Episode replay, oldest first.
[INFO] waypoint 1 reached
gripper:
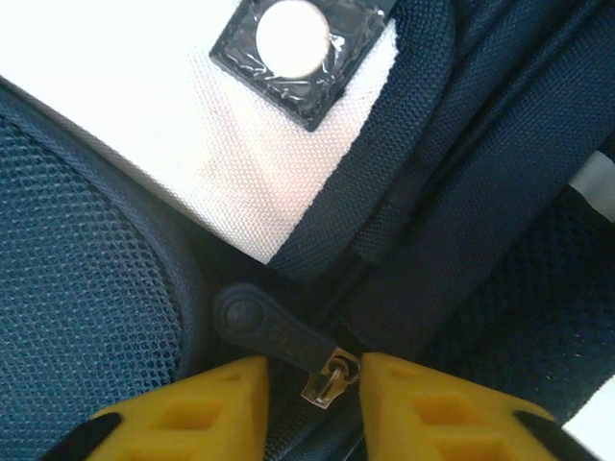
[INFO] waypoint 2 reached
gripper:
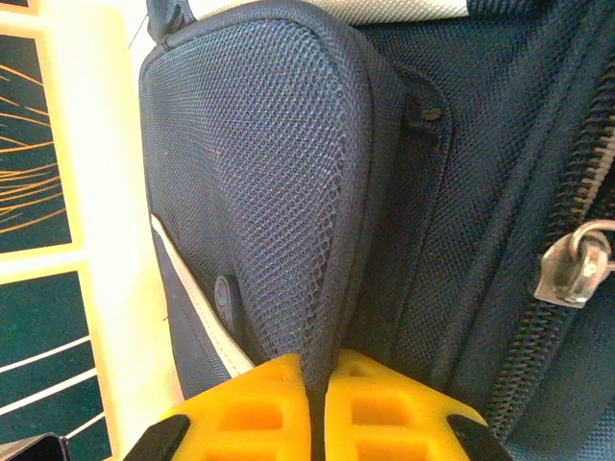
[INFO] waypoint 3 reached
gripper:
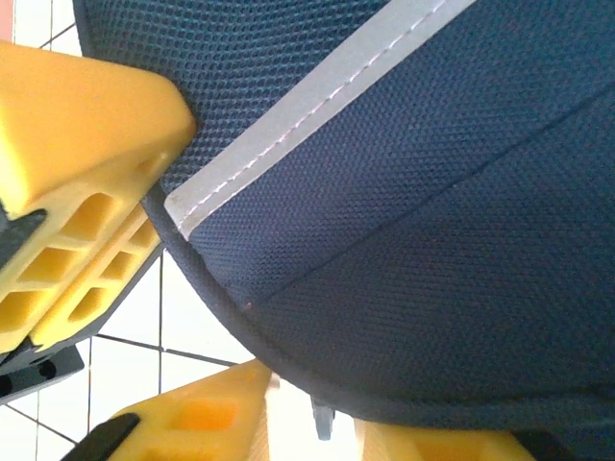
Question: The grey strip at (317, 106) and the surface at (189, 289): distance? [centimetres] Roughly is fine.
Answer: Just about 22 cm.

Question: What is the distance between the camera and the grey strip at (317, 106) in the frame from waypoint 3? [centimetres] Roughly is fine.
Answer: Roughly 7 cm from the viewpoint.

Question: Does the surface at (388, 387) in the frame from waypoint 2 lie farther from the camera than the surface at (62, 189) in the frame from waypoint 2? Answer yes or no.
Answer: no

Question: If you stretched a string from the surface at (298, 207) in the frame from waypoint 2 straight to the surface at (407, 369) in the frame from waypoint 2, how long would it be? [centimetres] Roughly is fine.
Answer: I'd say 5 cm.

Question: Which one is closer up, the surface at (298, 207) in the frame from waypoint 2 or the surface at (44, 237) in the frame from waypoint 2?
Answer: the surface at (298, 207) in the frame from waypoint 2

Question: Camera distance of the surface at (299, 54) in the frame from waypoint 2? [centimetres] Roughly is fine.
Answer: It's roughly 8 cm from the lens.

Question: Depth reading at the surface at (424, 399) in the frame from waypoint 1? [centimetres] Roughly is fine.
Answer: Depth: 7 cm.

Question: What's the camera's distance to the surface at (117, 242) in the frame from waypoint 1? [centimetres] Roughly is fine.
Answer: I'd estimate 8 cm.

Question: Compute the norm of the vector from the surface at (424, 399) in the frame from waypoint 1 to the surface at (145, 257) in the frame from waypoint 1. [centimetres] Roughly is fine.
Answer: 6 cm or so.

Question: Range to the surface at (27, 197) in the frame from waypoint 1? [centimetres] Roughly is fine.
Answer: The depth is 8 cm.

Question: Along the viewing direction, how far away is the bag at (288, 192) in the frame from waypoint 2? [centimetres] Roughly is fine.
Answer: Approximately 9 cm.

